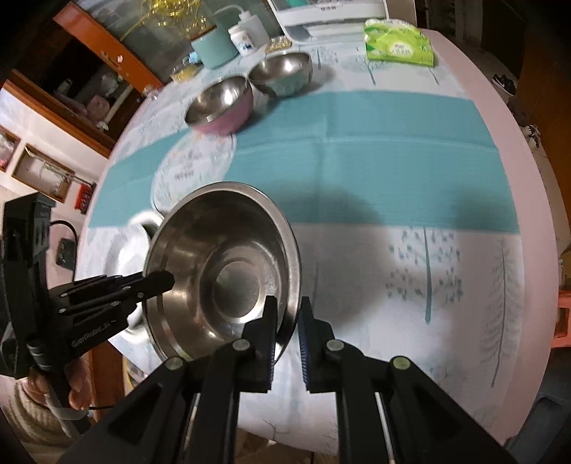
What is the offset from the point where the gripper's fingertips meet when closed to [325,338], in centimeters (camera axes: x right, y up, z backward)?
(1.6, -0.4, 4.1)

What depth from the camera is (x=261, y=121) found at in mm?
307

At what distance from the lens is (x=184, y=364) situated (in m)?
0.07

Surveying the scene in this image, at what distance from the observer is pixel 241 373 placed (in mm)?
71

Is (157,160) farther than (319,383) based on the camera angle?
Yes

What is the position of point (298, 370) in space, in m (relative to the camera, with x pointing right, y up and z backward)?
(0.012, -0.125, -0.194)

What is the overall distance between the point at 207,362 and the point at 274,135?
11.65 inches

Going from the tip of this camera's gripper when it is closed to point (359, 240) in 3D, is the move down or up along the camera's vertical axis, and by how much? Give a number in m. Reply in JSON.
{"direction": "up", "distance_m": 0.042}

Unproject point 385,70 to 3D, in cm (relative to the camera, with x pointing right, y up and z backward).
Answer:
(17.2, 30.5, -25.8)

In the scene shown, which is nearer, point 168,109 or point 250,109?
point 250,109

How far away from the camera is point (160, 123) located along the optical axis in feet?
1.50

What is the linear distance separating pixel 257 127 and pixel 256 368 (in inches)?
12.96

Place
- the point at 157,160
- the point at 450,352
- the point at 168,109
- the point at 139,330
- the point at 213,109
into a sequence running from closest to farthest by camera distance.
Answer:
the point at 450,352, the point at 139,330, the point at 213,109, the point at 157,160, the point at 168,109

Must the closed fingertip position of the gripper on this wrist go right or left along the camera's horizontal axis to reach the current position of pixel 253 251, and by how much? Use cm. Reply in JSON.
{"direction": "left", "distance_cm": 2.8}

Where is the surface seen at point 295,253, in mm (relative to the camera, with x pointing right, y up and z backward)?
(5, -4, -117)

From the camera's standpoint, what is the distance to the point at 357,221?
8.46 inches

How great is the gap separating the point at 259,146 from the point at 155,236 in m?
0.20

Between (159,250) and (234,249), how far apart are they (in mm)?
70

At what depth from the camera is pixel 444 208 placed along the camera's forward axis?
0.18 meters

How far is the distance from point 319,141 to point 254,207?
0.17 meters

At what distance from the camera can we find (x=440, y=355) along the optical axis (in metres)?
0.15

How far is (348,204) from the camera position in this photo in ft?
0.73

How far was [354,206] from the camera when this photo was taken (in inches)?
8.66

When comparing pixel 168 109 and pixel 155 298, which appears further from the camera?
pixel 168 109

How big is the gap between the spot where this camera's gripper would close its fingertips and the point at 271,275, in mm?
44

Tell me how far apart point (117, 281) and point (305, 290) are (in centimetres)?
18.5

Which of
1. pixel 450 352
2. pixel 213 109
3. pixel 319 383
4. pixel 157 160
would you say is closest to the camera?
pixel 319 383
